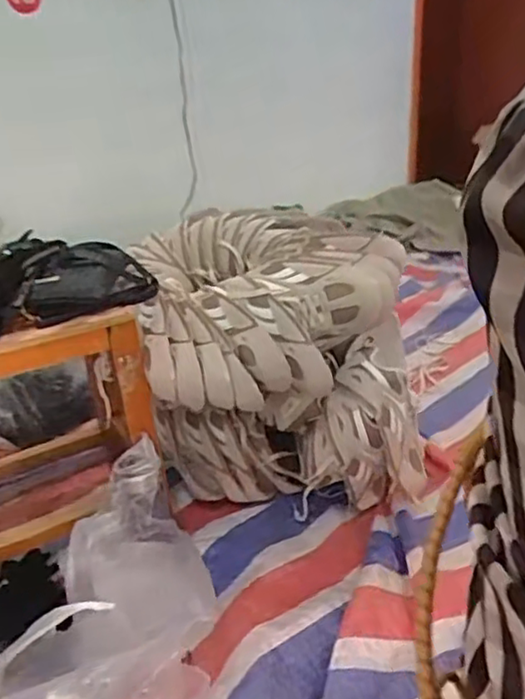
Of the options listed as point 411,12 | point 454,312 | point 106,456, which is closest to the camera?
point 106,456

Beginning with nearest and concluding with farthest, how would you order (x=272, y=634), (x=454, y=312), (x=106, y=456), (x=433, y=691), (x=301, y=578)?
(x=433, y=691)
(x=272, y=634)
(x=301, y=578)
(x=106, y=456)
(x=454, y=312)

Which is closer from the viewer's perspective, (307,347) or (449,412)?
(307,347)

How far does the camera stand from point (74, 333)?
2.758 ft

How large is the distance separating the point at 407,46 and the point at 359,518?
2273 millimetres

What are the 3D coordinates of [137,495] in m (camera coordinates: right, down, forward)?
(-0.170, 0.200, 0.870)

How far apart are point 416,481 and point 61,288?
610 millimetres

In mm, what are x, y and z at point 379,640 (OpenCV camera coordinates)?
(150, 372, 801)

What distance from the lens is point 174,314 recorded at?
94.3 cm

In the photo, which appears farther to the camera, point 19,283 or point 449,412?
point 449,412

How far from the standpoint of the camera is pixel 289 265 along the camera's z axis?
96.6 centimetres

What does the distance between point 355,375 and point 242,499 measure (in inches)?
11.91

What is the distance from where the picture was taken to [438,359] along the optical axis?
57.13 inches

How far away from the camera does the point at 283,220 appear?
1.071 m

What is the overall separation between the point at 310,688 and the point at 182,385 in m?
0.405

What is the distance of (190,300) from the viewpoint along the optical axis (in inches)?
37.20

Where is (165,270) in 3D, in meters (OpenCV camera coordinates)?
(-0.162, -0.133, 1.072)

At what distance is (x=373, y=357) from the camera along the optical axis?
95.1cm

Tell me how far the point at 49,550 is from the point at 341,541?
447mm

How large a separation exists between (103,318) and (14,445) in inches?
20.63

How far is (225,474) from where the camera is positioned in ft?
3.495

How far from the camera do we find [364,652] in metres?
0.784

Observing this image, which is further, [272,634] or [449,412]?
[449,412]
